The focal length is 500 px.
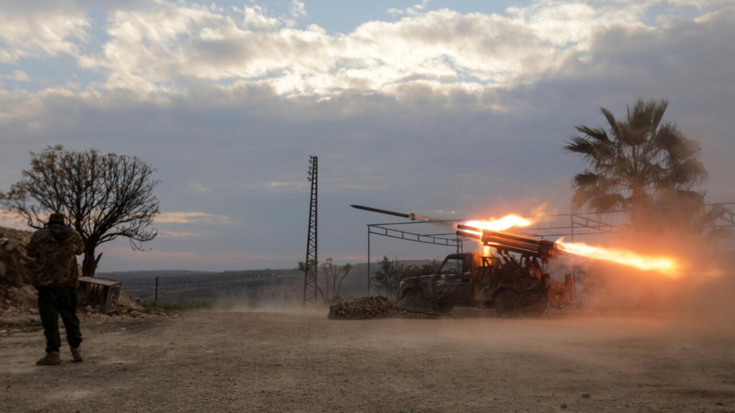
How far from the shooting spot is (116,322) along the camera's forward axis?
13.7 meters

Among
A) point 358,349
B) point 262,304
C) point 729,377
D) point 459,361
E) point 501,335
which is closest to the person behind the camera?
point 729,377

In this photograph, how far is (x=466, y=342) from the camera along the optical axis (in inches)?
368

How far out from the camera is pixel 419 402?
481 cm

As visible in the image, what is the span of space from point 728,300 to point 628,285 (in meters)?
3.07

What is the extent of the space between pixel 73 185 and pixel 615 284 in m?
20.6

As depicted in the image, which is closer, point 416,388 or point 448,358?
point 416,388

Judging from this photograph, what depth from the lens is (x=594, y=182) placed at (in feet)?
67.6

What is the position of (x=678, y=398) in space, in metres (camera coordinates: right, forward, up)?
(3.04, 4.86, -1.88)

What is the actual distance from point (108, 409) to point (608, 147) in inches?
818

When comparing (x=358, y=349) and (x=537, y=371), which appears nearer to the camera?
(x=537, y=371)

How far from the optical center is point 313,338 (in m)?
10.1

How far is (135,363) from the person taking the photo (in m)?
7.06

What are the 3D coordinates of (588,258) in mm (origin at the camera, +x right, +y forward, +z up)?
(7915, 17781, -1879)

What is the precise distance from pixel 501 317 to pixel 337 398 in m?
11.1

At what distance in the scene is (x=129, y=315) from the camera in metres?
15.0

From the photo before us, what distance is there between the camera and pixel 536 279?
14930 millimetres

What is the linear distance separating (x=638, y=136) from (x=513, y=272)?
30.8 ft

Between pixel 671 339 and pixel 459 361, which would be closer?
pixel 459 361

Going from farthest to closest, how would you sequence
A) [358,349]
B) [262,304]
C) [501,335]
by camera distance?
[262,304]
[501,335]
[358,349]

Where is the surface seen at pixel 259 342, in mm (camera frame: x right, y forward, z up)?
(-2048, 9461, -2584)

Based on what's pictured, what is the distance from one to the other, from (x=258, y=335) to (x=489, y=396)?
668 centimetres

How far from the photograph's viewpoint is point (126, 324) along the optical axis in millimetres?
13039
